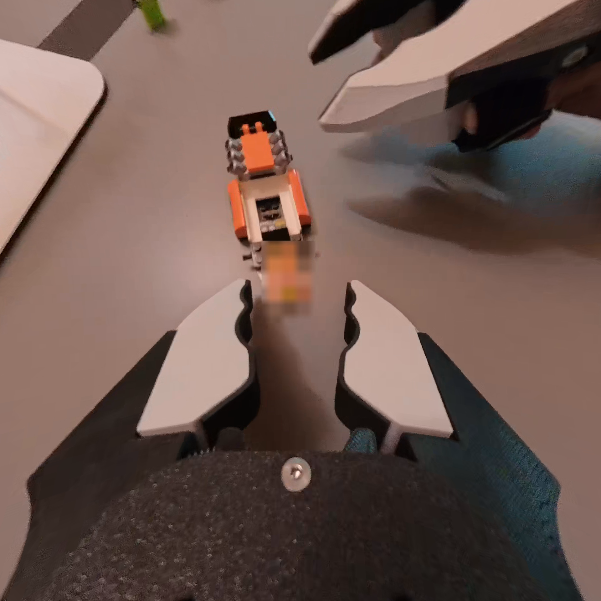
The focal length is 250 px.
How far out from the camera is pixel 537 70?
0.089 m

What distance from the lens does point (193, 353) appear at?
80mm

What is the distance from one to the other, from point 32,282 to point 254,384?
18.0 centimetres

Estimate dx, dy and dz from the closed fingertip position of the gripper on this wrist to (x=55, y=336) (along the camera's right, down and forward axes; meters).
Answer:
(-0.145, 0.031, 0.007)

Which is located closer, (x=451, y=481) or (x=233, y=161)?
(x=451, y=481)

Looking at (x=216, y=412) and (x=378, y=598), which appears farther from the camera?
(x=216, y=412)

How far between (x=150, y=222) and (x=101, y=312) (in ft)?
0.213

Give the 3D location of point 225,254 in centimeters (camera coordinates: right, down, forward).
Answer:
(-4.8, -3.0, 16.3)

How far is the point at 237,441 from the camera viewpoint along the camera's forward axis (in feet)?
0.188

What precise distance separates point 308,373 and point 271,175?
0.124 meters

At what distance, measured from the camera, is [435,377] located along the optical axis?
75 mm

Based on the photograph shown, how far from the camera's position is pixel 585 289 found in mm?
156

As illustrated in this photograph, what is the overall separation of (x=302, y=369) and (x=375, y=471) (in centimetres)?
9.8

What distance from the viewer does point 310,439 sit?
0.451 feet

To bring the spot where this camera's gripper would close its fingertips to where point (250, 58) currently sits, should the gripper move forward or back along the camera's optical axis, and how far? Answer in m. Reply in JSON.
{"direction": "forward", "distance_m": 0.058}

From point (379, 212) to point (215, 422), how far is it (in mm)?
157

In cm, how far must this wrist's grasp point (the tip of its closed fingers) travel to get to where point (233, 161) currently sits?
8.4

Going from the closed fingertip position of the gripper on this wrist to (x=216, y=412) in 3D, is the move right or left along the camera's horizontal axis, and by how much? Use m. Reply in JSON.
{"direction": "left", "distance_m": 0.020}

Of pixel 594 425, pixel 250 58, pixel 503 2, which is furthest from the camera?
pixel 250 58

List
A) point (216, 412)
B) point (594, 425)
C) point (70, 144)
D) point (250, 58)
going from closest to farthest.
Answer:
point (216, 412), point (594, 425), point (70, 144), point (250, 58)

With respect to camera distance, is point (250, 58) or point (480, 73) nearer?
point (480, 73)

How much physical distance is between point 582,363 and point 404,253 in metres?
0.118

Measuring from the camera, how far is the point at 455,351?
148 millimetres

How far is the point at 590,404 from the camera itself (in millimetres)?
140

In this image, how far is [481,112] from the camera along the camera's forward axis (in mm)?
115

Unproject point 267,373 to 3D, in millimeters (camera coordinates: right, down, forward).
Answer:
(-19, 42, 146)

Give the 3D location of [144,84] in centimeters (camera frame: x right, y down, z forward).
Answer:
(-12.1, -16.7, 19.5)
